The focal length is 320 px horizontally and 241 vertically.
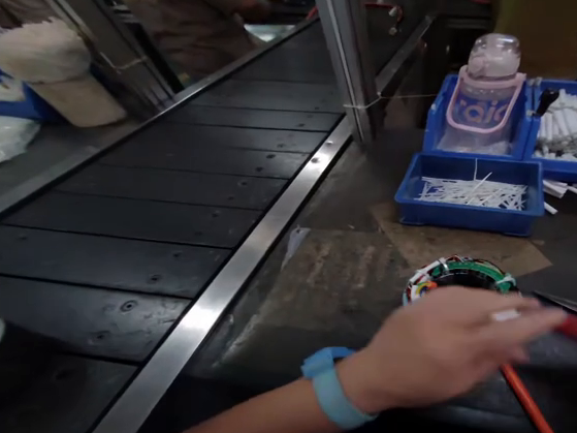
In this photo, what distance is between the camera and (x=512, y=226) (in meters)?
0.360

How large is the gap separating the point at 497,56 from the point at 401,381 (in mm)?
526

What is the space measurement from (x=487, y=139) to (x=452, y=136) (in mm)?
74

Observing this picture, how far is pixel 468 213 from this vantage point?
38.0 cm

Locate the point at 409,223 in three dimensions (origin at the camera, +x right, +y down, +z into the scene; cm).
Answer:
(16.7, 0.7, 45.1)

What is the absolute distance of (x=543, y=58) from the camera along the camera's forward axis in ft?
3.334

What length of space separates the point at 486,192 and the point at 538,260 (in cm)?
16.9

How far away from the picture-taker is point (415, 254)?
411mm

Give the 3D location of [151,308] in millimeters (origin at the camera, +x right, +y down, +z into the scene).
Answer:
(-162, 157, 491)

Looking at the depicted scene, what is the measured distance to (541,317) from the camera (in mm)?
152

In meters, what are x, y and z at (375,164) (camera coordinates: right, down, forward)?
(0.153, -0.130, 0.603)

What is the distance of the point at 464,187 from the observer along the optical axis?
0.465 metres

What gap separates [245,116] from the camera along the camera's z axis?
34.94 inches

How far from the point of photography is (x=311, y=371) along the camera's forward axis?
224 mm

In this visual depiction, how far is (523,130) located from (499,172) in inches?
3.49

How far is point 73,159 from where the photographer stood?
87.9 centimetres
